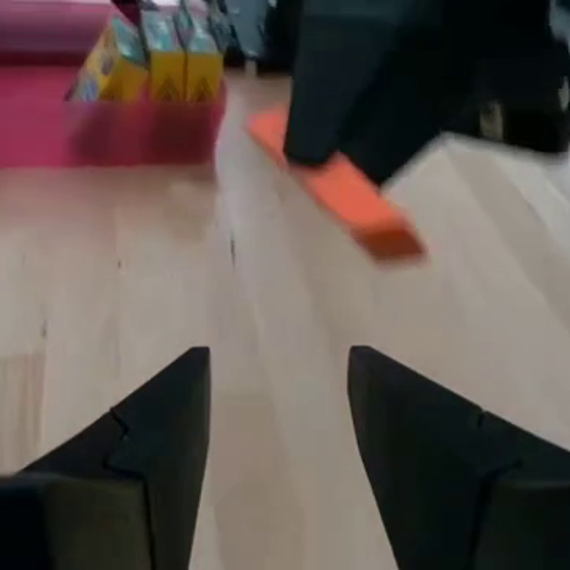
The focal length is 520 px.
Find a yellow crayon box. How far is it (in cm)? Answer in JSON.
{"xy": [114, 72], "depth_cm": 40.8}
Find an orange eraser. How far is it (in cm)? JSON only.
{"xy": [336, 182], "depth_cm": 13.9}
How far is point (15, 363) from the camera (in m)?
0.33
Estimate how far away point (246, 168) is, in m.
0.48
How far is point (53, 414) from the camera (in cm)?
30.6
